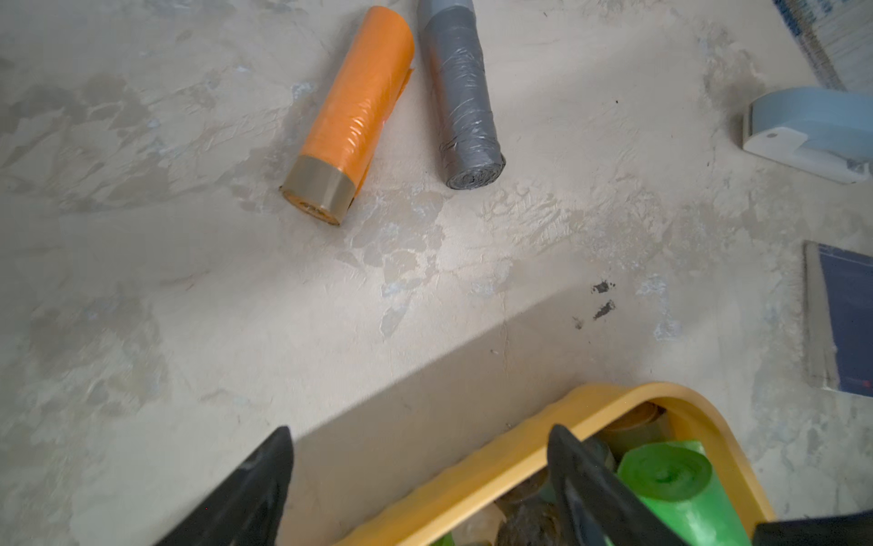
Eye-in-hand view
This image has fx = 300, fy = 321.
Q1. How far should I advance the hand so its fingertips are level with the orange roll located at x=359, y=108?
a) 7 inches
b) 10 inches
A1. a

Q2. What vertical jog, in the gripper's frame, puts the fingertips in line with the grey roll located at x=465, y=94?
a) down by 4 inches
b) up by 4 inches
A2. b

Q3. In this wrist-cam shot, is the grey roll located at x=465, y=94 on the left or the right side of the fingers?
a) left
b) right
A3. b

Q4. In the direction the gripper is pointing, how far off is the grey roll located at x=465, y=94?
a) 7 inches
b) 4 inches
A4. a

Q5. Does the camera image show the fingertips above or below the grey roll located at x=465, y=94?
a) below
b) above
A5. a

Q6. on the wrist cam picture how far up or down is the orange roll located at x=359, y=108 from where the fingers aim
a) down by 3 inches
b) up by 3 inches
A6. b

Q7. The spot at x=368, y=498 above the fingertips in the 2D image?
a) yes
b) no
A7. b

